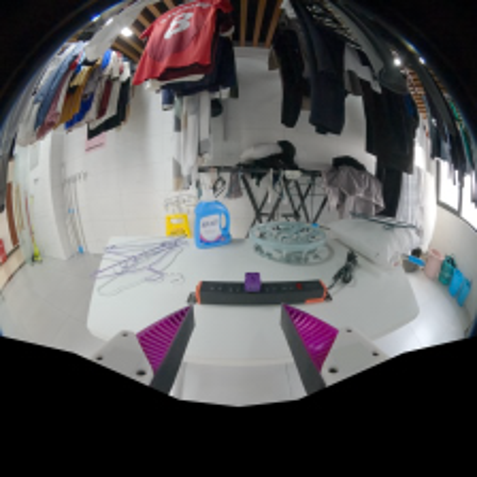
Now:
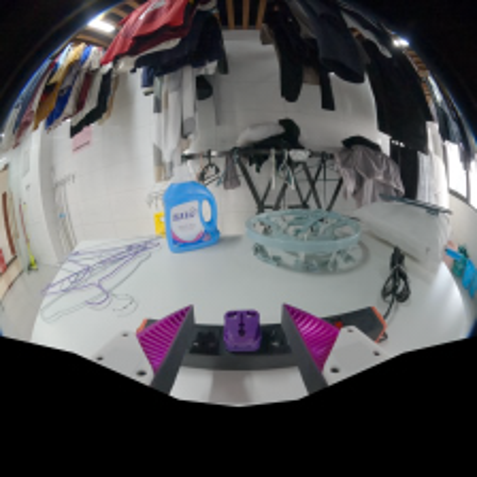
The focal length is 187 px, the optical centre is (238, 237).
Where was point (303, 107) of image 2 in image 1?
[300, 128]
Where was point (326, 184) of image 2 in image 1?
[314, 198]
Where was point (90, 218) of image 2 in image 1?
[100, 215]
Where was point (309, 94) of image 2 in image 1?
[306, 118]
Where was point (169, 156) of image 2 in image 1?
[187, 171]
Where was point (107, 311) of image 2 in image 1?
[164, 283]
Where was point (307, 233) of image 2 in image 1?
[290, 239]
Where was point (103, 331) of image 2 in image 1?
[165, 294]
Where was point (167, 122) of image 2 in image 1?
[186, 141]
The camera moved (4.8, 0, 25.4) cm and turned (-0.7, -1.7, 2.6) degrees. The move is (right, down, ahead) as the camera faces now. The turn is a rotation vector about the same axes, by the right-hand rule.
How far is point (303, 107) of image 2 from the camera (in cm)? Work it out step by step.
In image 1: (300, 128)
Lens distortion: too large to triangulate
Depth ~ 127.5 cm
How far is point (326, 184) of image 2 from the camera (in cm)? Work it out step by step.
In image 1: (314, 198)
Lens distortion: too large to triangulate
Depth ~ 143.6 cm
